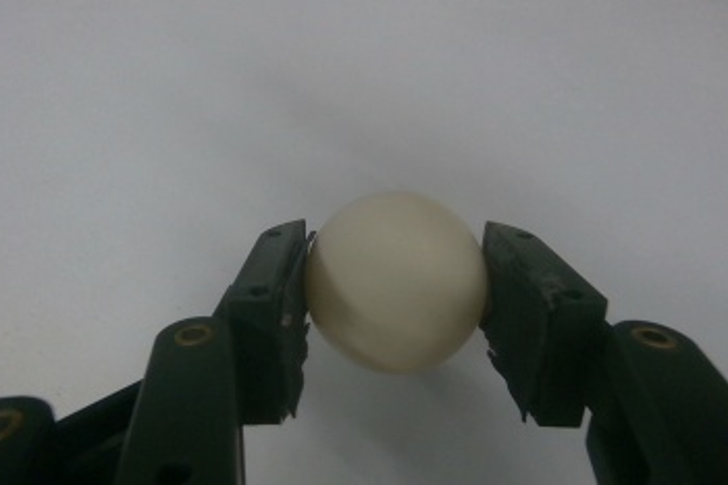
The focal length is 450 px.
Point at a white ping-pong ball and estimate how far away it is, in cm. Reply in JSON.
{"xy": [394, 284], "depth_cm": 8.7}
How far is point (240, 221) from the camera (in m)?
0.164
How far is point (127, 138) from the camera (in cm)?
17.3
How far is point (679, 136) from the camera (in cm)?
18.7
